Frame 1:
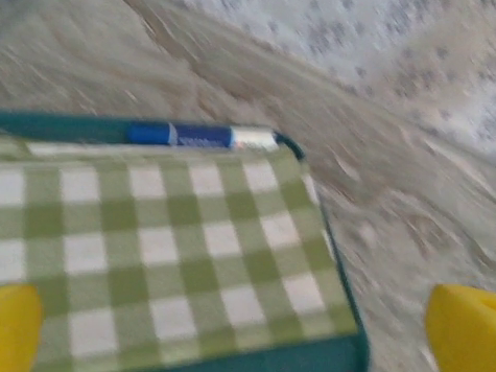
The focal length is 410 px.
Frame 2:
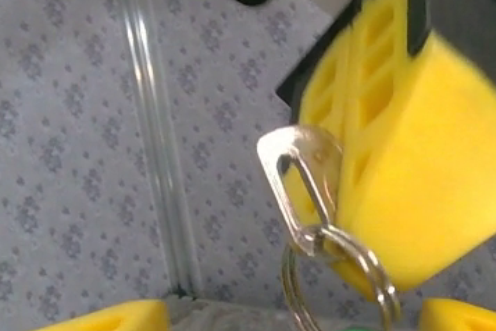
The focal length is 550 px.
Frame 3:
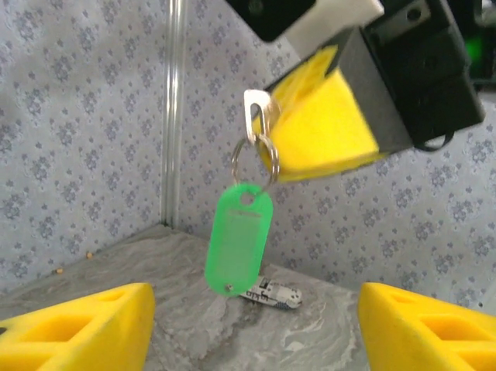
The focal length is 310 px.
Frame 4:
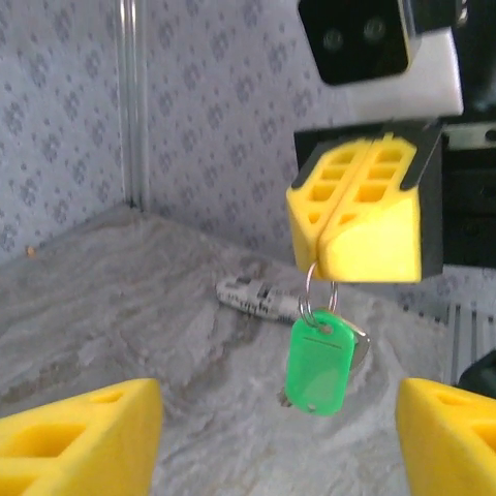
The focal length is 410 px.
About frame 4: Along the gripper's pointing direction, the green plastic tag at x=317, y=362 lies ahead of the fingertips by 4 centimeters.
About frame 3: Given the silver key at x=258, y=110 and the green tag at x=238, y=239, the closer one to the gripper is the green tag.
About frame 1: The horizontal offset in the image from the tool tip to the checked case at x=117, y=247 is 8 centimeters to the left.
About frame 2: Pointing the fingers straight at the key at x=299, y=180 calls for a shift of 0 centimeters to the right and 2 centimeters up.
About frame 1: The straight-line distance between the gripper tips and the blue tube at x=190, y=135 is 25 centimeters.
